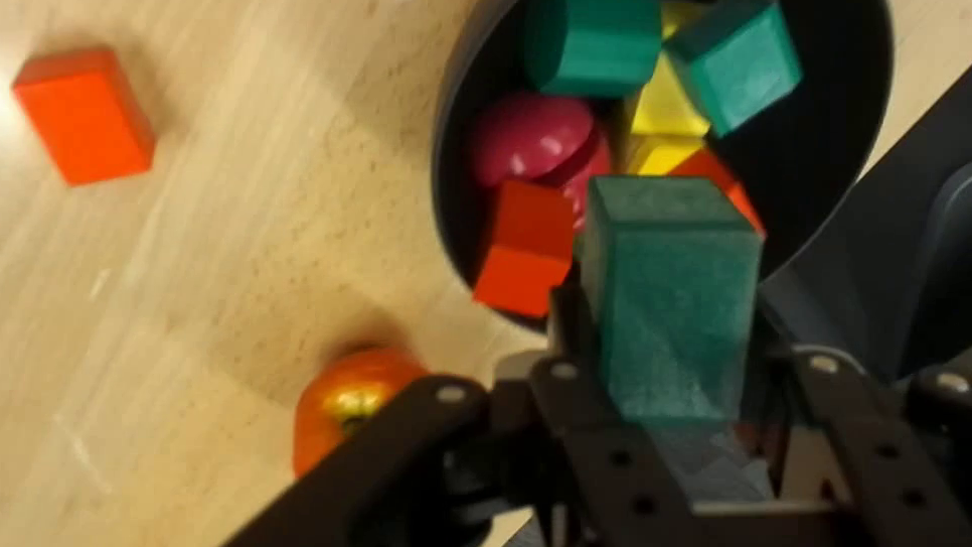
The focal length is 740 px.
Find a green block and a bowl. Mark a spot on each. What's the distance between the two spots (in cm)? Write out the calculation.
Green block: pixel (675, 286), depth ≈ 14.0 cm
Bowl: pixel (831, 154), depth ≈ 29.1 cm
Gap in the image plane ≈ 10.5 cm
Depth gap = 29.1 − 14.0 = 15.1 cm
Distance = √(gap in the image plane² + depth gap²) = √(10.5² + 15.1²) = 18.4 cm
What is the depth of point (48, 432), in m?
0.341
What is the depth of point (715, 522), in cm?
9.1
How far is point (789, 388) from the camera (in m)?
0.130
